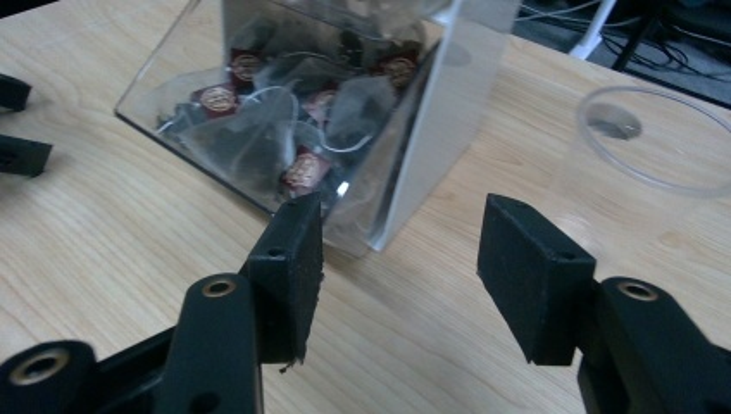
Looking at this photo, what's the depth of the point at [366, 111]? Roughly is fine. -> It's about 0.16 meters away.
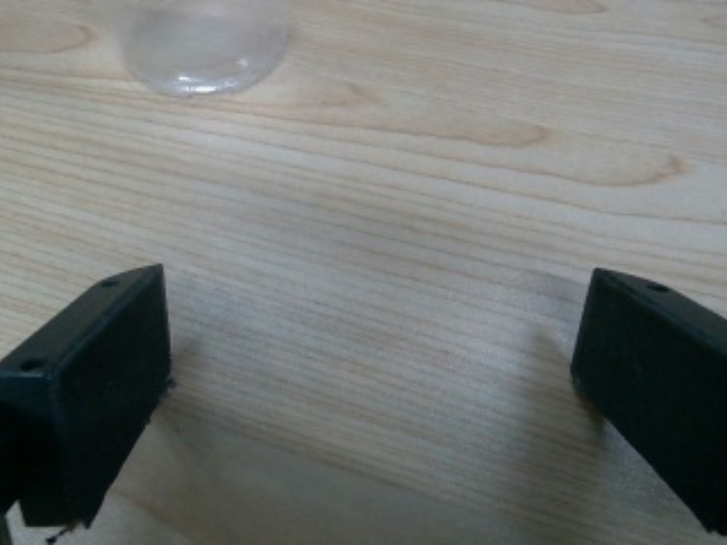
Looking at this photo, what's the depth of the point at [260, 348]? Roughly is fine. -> It's about 0.10 meters away.
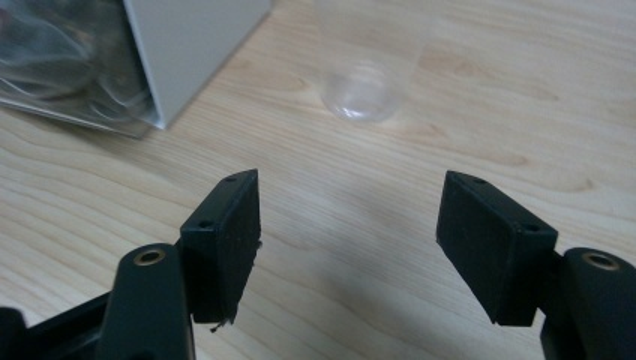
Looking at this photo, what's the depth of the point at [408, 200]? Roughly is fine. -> It's about 0.16 meters away.
